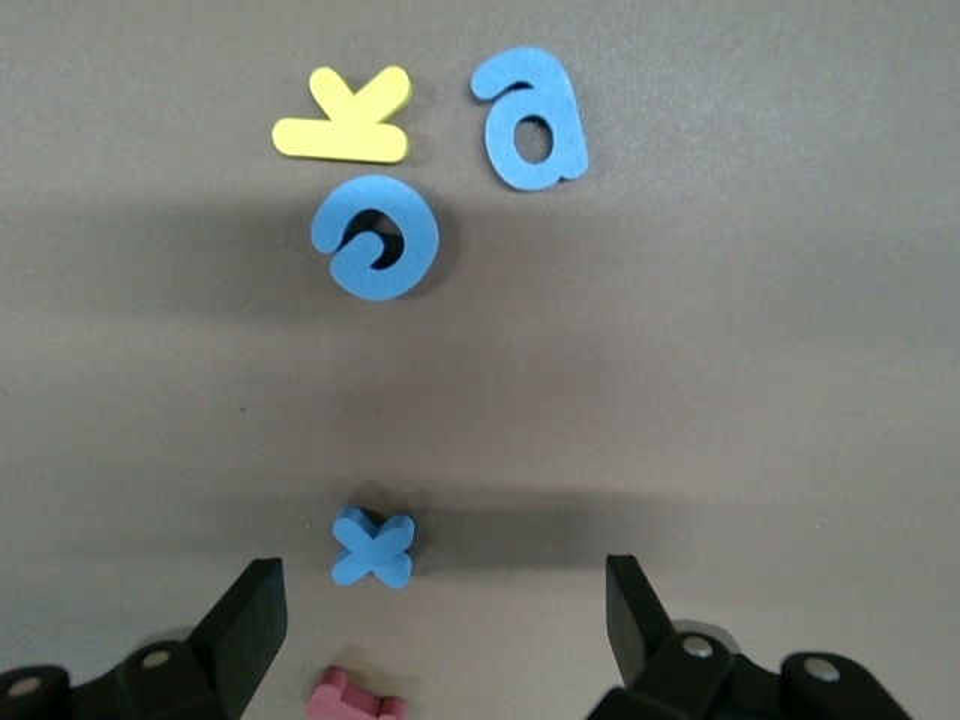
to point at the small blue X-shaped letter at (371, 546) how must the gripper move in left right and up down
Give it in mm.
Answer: left by 23 mm, up by 2 mm
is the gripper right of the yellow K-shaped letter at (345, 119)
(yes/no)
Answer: yes
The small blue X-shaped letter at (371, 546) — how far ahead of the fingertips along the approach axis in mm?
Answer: around 13 mm
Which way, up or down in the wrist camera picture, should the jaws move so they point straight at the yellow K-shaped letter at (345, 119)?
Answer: up
